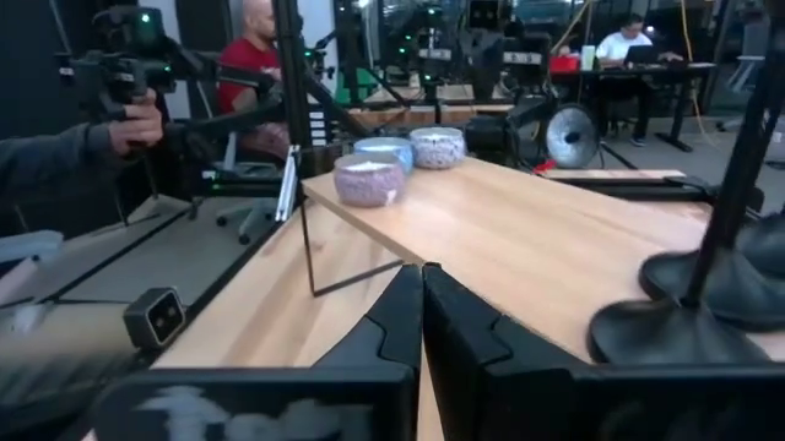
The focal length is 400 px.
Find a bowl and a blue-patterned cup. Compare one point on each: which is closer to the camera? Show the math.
Bowl: at (369, 177), depth ≈ 33.2 cm
Blue-patterned cup: at (396, 146), depth ≈ 40.7 cm
Compare the depths: 33.2 < 40.7
Closer to the camera: bowl
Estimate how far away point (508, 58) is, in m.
0.545
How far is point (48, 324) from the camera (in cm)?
71.9
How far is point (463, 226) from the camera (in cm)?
30.8
